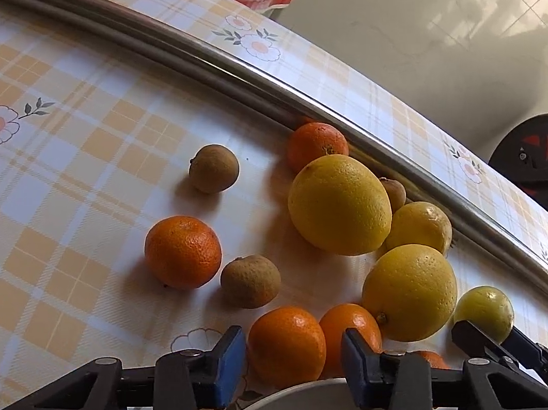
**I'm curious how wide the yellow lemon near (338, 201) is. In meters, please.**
0.061 meters

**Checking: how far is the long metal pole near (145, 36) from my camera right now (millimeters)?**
221 millimeters

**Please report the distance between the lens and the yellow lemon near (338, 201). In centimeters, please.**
20.0 centimeters

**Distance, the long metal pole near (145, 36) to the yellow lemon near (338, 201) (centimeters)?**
17.2 centimeters

